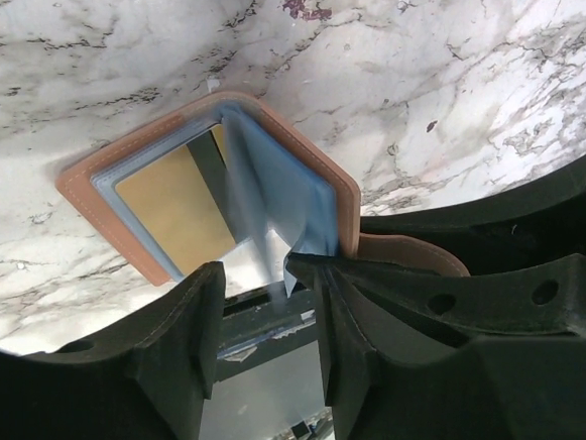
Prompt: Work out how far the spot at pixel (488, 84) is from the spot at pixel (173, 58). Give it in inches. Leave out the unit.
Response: 8.9

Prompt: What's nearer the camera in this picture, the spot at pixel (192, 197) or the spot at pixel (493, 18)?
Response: spot at pixel (192, 197)

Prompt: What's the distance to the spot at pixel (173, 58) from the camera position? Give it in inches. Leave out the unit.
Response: 6.0

